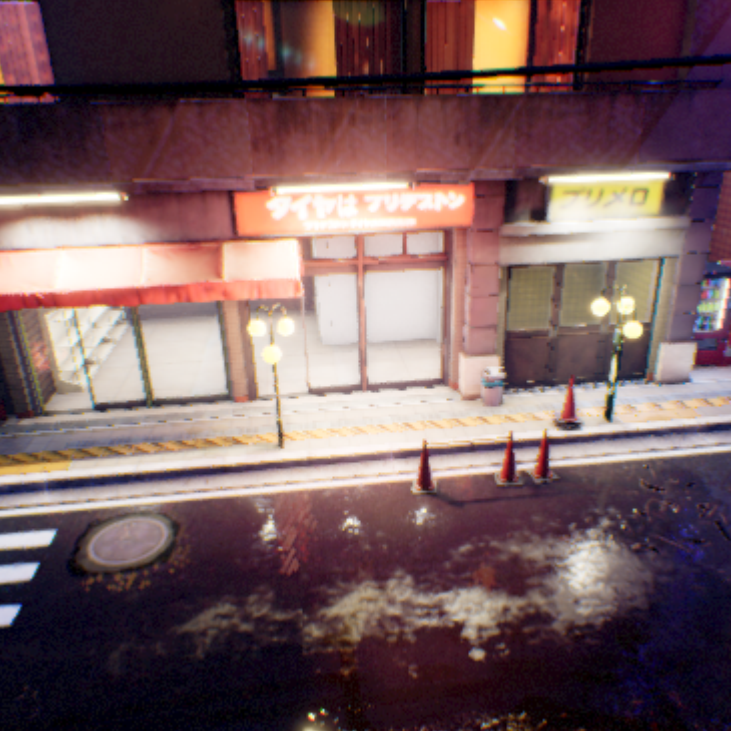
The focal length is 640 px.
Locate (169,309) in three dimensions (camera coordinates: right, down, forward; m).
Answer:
(-5.33, -1.51, 17.58)

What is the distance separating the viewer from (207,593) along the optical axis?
792 cm

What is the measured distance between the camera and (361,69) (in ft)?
35.3

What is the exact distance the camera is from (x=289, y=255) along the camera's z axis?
35.7 ft

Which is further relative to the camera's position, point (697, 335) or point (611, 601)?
point (697, 335)

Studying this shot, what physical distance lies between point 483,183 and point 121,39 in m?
6.10

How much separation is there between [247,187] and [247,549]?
5.26 metres

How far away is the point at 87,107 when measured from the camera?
9019mm

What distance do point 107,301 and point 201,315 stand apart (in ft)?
24.2

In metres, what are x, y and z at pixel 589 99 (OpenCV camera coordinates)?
(3.41, -4.03, 9.75)

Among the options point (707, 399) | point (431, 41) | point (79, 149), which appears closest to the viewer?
point (79, 149)

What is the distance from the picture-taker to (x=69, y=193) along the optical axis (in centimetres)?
942

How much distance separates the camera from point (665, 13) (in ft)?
35.0

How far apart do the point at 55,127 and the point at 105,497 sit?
17.9ft

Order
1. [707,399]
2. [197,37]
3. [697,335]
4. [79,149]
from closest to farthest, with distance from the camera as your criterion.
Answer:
[79,149] → [197,37] → [707,399] → [697,335]

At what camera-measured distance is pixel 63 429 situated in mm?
11731

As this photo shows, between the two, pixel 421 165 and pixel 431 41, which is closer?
pixel 421 165

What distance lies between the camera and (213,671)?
680 cm

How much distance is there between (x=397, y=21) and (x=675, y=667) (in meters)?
10.0

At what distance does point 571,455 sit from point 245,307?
6.37 meters

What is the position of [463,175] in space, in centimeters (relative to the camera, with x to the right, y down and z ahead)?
(153, -293, 997)

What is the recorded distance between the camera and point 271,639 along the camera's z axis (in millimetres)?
7188

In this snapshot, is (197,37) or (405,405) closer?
(197,37)
